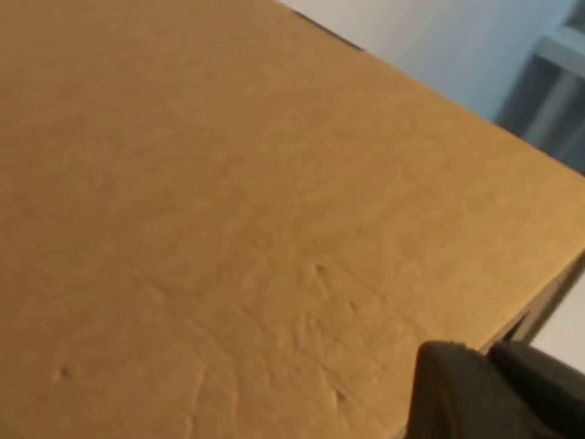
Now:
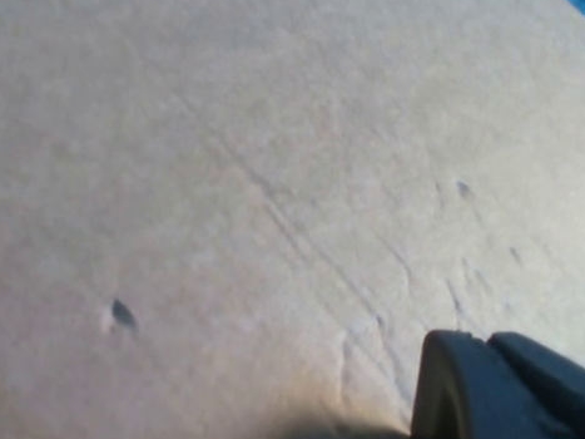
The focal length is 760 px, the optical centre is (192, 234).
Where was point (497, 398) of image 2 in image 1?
on the gripper
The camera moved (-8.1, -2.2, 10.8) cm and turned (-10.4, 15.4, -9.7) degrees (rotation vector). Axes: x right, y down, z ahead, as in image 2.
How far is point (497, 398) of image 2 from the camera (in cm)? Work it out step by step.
Match in image 1: it moves with the camera, so can't triangulate
Depth by eye ≈ 9.4 cm
